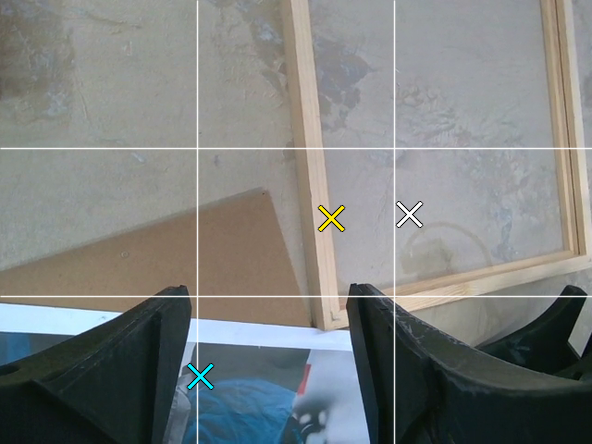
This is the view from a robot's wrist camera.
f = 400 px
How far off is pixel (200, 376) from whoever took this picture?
Approx. 27.2 centimeters.
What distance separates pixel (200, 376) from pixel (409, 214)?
Approx. 21.8 centimeters.
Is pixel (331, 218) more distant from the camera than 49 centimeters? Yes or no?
No.
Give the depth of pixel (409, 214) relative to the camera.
Approx. 35.4 centimeters.
